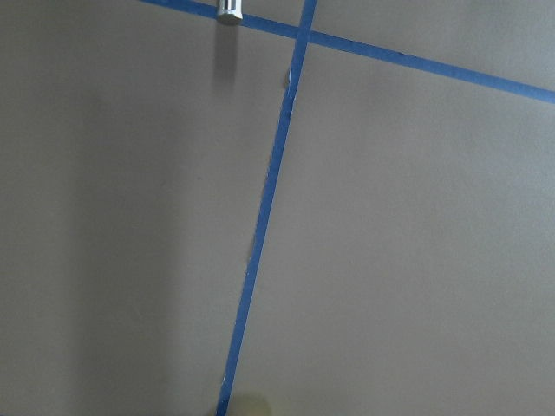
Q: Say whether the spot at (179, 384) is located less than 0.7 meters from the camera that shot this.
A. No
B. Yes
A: B
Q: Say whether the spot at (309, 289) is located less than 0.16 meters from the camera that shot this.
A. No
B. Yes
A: A
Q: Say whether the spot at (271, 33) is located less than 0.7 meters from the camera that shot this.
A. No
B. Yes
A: B
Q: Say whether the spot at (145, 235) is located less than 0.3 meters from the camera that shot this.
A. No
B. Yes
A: A
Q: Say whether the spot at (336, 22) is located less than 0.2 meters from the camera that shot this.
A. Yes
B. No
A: B
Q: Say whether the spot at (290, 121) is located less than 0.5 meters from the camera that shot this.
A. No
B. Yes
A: B
